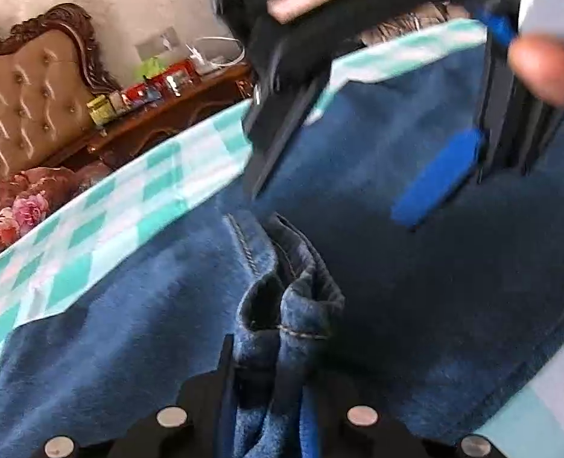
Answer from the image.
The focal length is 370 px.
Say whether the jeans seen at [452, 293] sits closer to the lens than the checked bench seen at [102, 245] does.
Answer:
yes
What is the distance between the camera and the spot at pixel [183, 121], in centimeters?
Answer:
108.7 cm
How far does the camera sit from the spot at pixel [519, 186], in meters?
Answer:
0.172 m
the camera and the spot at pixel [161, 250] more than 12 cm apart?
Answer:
yes
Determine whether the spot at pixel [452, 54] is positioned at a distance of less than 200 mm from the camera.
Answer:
no
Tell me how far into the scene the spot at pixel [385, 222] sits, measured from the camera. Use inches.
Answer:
7.5 in
